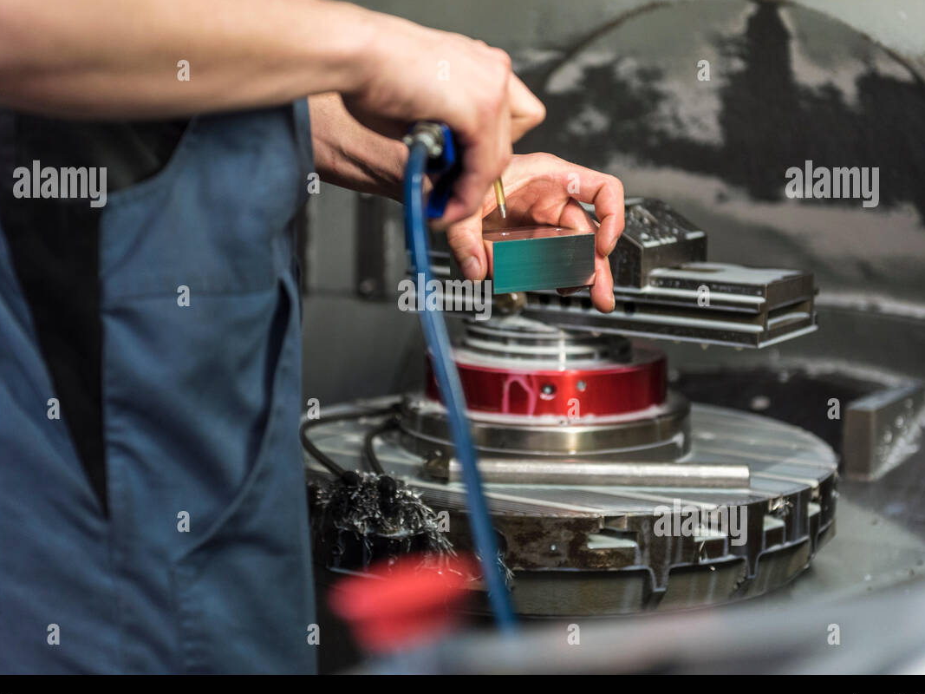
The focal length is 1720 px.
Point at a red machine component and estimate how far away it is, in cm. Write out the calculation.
Pixel: (563, 387)
Edges: (426, 391), (667, 384)
Span in the image = sqrt((667 - 426)^2 + (391 - 384)^2) = 241 px
Actual span ≈ 21.8 cm
Distance = focal length * actual span / span in the image = 1720 * 21.8 / 241 = 155.6 cm
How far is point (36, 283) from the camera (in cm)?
107.4
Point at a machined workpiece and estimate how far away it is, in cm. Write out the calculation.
Pixel: (539, 258)
Edges: (492, 260), (592, 257)
Span in the image = sqrt((592 - 492)^2 + (260 - 257)^2) = 100 px
Actual span ≈ 7.7 cm
Distance = focal length * actual span / span in the image = 1720 * 7.7 / 100 = 132.4 cm
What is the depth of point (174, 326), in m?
1.08
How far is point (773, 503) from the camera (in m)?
1.43
